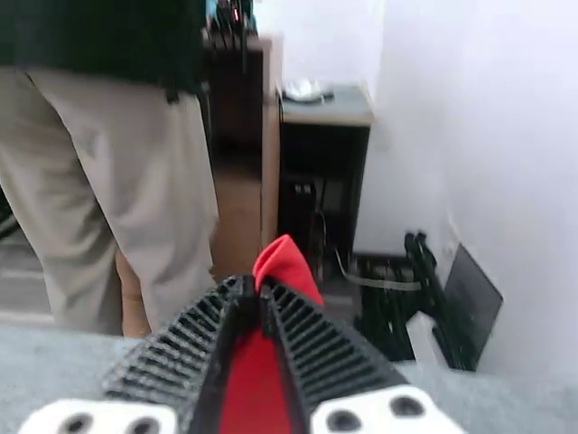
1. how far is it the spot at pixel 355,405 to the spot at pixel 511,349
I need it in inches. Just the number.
31.8
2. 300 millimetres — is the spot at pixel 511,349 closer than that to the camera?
no
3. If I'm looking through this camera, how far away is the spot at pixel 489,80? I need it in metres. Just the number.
0.765
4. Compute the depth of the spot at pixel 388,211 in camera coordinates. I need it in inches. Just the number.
44.0
